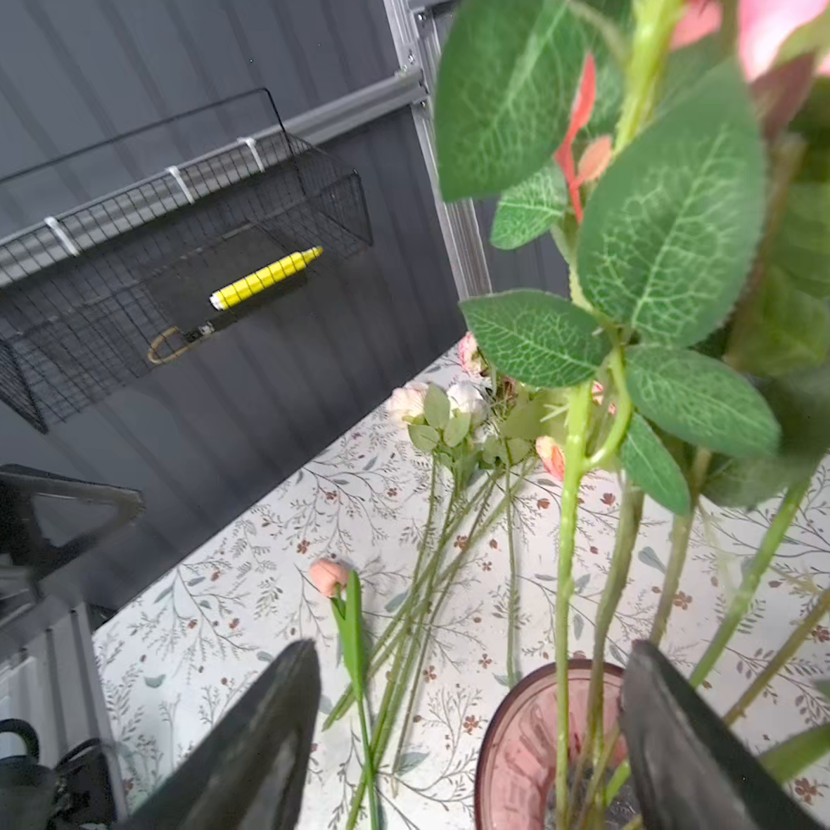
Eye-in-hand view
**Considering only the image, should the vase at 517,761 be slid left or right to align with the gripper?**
Left

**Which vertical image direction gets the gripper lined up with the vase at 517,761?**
Down

